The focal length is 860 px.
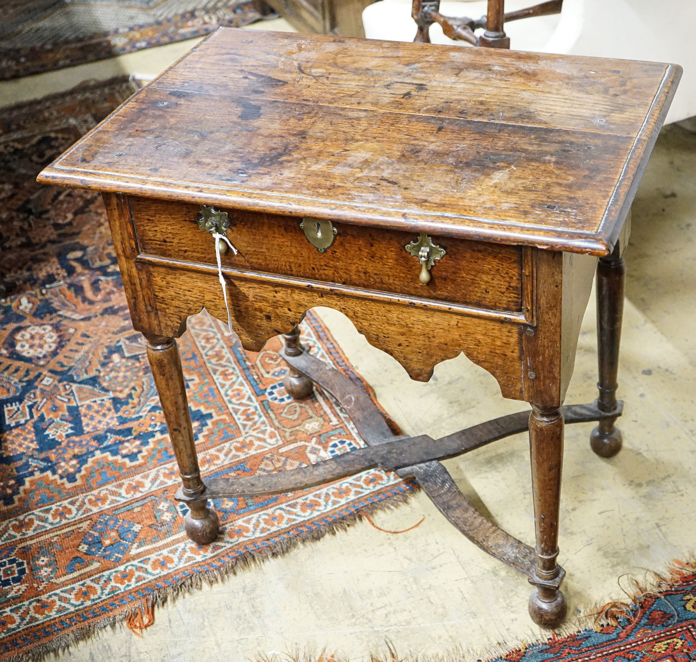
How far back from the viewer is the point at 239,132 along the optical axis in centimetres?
148

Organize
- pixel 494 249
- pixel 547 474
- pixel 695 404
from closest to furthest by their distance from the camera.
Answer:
pixel 494 249 → pixel 547 474 → pixel 695 404

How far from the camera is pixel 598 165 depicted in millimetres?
1306

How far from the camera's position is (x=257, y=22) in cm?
490

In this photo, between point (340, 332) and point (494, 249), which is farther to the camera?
point (340, 332)

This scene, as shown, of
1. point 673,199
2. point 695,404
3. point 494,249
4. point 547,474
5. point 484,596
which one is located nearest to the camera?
point 494,249

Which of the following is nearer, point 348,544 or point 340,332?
point 348,544

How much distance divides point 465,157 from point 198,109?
52cm

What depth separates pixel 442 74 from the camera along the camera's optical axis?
5.33 feet

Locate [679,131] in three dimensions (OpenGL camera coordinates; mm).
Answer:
(1307, 786, -3373)

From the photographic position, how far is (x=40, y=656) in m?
1.76

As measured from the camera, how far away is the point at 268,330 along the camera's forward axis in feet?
5.04

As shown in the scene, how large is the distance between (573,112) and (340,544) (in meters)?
1.06

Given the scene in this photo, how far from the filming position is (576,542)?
6.19ft

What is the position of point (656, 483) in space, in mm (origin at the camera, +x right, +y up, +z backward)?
(720, -354, -1997)

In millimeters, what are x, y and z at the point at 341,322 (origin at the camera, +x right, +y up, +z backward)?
(-21, 27, -2621)

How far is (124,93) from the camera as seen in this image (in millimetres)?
4219

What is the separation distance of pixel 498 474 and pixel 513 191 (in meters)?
0.98

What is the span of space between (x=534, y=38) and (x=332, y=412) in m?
1.47

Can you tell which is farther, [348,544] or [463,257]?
[348,544]

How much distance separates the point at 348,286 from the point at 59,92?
134 inches

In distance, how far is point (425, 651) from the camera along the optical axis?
1701 millimetres

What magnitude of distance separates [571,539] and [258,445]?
2.64 feet
